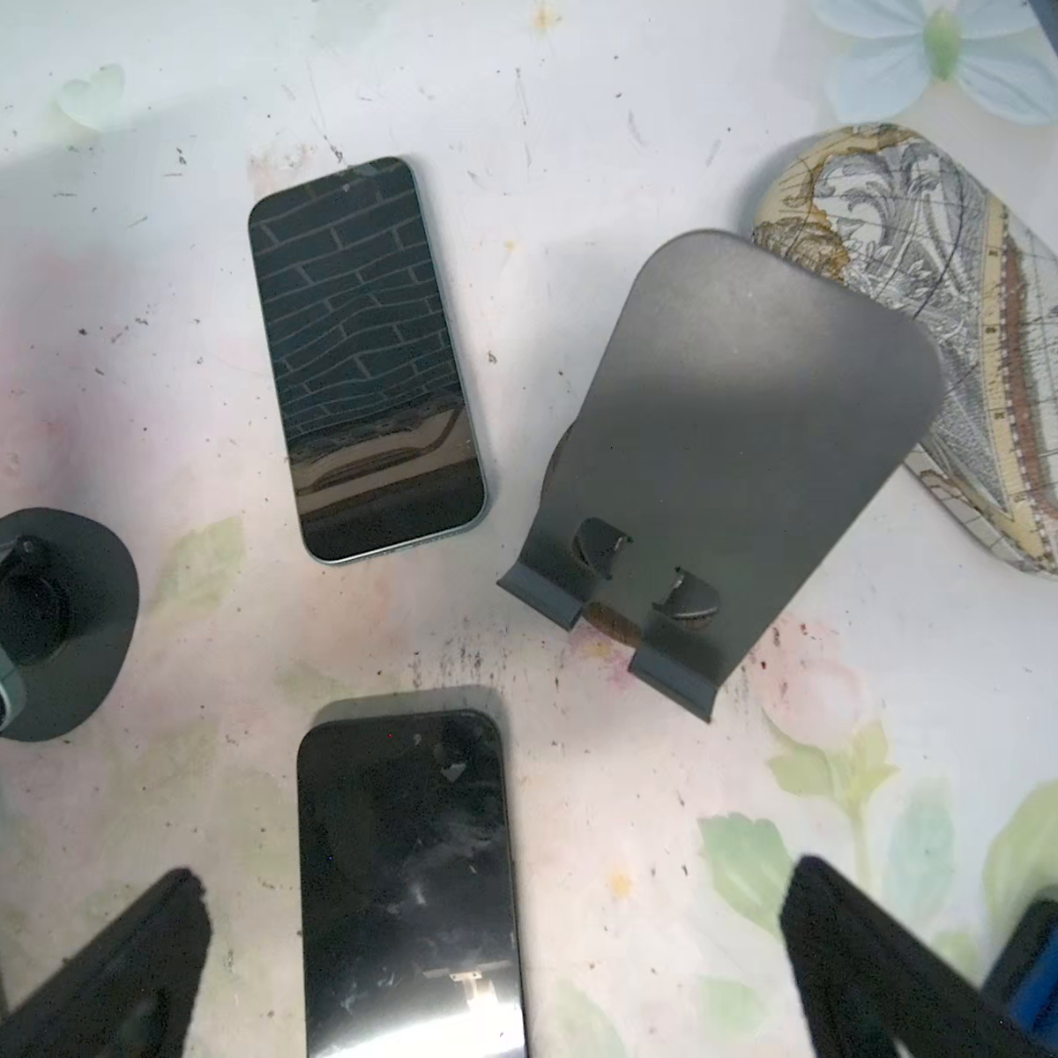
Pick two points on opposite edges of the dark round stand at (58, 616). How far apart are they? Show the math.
Physical size ≈ 8.4 cm
Opposite edges: (30, 509), (85, 718)
Apparent size = √((85 − 30)² + (718 − 509)²) = 216 px
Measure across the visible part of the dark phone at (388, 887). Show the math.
Physical size ≈ 7.1 cm
Opposite edges: (300, 891), (512, 883)
Apparent size = √((512 − 300)² + (891 − 883)²) = 212 px
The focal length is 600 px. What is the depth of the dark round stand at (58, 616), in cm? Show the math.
Depth = focal length × physical size ÷ apparent size = 600 × 8.4 ÷ 216 = 23.3 cm
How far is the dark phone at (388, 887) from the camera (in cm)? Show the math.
Depth = focal length × physical size ÷ apparent size = 600 × 7.1 ÷ 212 = 20.1 cm
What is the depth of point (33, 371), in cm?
25.4
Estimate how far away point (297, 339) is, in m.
0.237
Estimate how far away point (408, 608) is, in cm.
22.2
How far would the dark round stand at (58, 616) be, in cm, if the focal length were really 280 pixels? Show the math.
Depth = focal length × physical size ÷ apparent size = 280 × 8.4 ÷ 216 = 10.9 cm
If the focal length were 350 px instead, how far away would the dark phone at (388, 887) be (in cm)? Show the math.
Depth = focal length × physical size ÷ apparent size = 350 × 7.1 ÷ 212 = 11.7 cm
